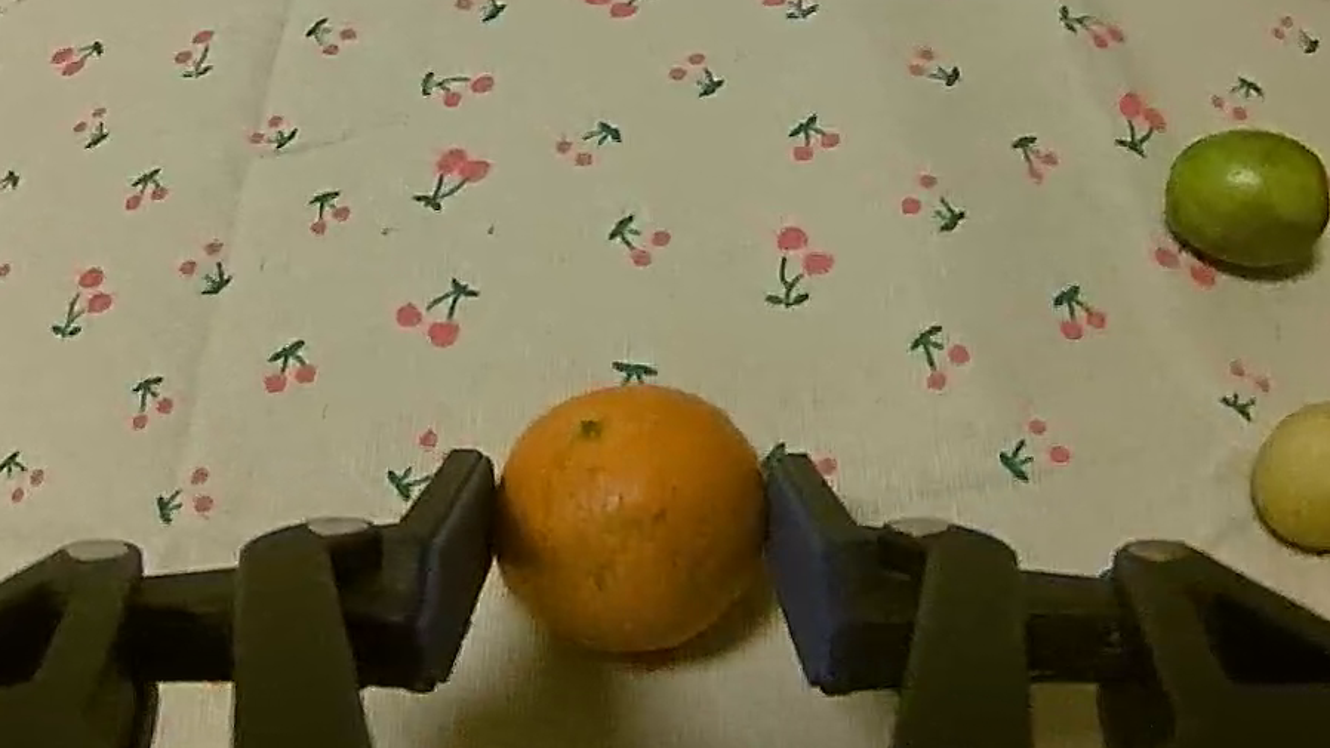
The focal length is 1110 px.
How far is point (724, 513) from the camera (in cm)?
14.2
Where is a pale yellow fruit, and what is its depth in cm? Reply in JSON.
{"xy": [1324, 482], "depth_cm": 14.9}
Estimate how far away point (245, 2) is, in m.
0.281
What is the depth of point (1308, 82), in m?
0.226
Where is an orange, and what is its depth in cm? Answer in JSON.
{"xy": [633, 489], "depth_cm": 14.0}
